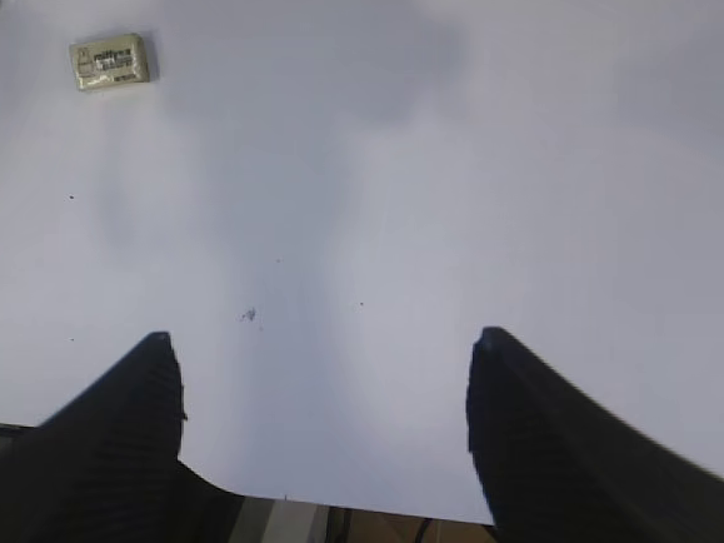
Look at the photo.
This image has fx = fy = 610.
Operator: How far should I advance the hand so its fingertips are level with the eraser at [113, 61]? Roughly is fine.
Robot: 19 cm more.
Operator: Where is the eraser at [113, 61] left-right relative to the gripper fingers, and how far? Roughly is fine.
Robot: 9 cm left or so.
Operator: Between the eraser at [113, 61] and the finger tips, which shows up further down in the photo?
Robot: The finger tips are further down in the photo.
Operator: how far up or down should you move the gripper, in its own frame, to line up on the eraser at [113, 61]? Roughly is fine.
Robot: Go 2 cm up.
